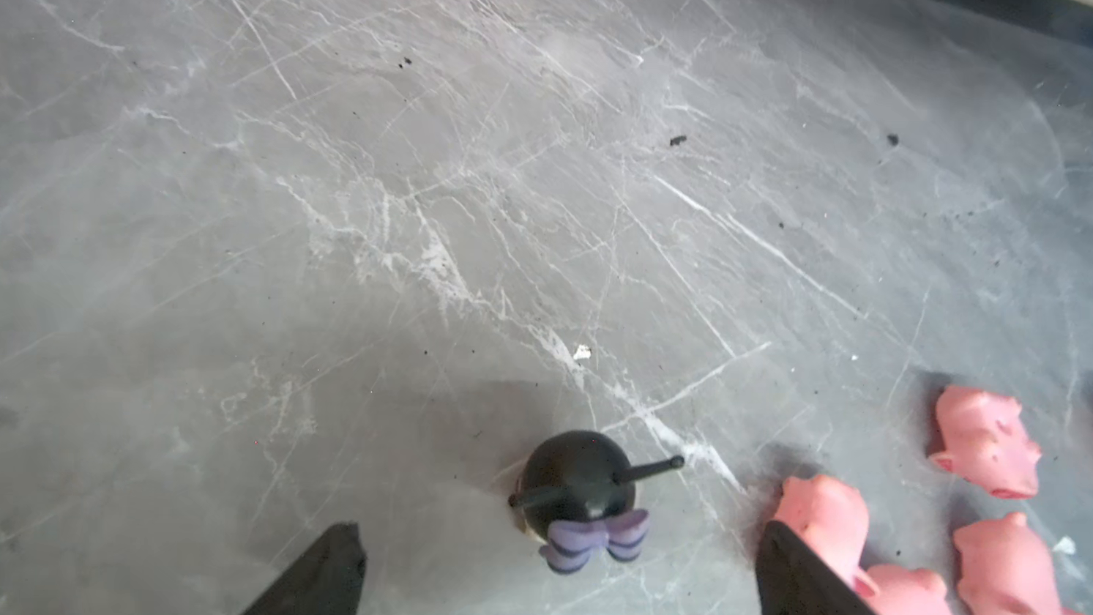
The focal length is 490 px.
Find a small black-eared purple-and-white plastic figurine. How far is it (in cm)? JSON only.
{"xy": [572, 500], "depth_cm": 14.1}
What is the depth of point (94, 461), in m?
0.155
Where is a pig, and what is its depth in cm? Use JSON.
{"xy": [1007, 588], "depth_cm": 19.4}
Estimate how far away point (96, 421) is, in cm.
15.9
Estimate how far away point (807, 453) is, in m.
0.215
